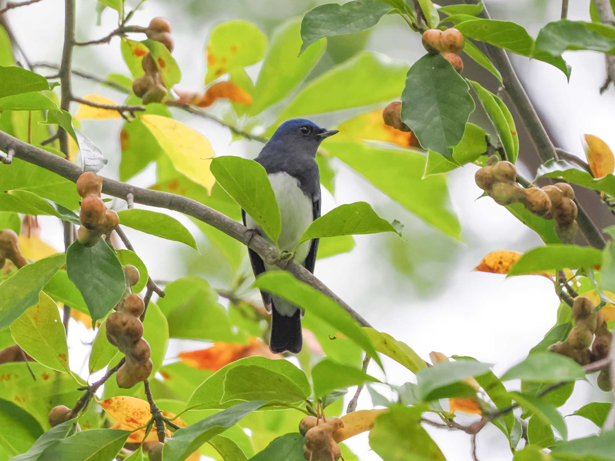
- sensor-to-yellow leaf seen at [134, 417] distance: 549 millimeters
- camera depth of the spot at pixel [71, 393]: 604 millimeters
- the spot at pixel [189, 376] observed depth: 679 millimeters
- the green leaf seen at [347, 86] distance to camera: 692 millimeters
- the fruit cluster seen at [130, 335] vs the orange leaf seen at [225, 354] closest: The fruit cluster
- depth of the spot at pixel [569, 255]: 442 millimeters
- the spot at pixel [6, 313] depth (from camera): 499 millimeters
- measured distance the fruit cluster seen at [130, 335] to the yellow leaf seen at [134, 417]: 65 millimeters
